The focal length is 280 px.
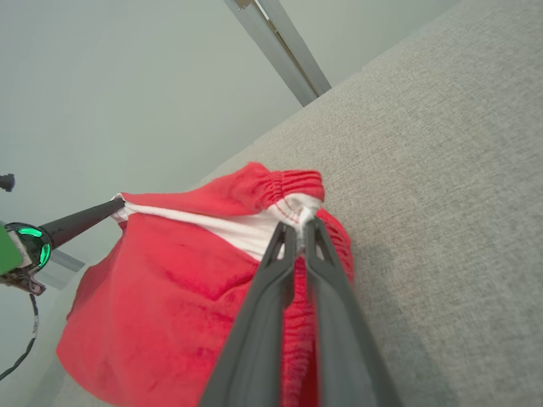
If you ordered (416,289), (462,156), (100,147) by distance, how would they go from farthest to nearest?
(100,147) > (462,156) > (416,289)

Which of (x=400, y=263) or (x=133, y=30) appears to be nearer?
(x=400, y=263)

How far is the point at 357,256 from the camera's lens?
0.13 metres

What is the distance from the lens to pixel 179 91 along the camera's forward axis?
60.0 cm

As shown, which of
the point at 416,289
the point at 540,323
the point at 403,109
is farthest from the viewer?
the point at 403,109

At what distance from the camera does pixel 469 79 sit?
15.5 cm

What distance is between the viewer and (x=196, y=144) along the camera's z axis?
68.7cm

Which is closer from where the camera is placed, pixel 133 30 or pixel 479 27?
pixel 479 27

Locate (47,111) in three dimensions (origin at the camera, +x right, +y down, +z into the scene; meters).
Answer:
(-0.503, -0.209, 0.647)

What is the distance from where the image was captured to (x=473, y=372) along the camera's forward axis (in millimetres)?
80

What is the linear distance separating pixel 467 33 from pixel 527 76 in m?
0.09

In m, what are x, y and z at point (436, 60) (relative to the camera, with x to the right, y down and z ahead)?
(0.118, -0.102, 0.190)

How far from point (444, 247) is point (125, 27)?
0.64 meters

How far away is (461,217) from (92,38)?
0.68 metres

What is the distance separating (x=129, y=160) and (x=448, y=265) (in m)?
0.77

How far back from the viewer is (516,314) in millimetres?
81

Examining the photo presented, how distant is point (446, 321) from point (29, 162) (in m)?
0.96

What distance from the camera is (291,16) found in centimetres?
49.4

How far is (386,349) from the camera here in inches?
3.91

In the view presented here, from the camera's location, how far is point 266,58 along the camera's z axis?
21.48 inches

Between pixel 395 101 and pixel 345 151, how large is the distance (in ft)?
0.17

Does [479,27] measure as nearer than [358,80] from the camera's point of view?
Yes

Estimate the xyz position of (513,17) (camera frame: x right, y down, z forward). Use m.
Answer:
(0.159, -0.122, 0.166)
